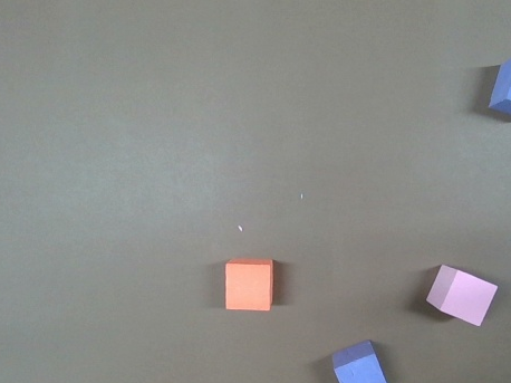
> If paper is unrolled rightward across the image from beyond both, which of the pink block near x=462, y=295 or the orange block near x=249, y=277 vanishes under it first?
The orange block.
> Which side of the pink block near x=462, y=295 would I tap, right or left as seen in the image, to move it farther from the orange block near x=249, y=277?
Left.
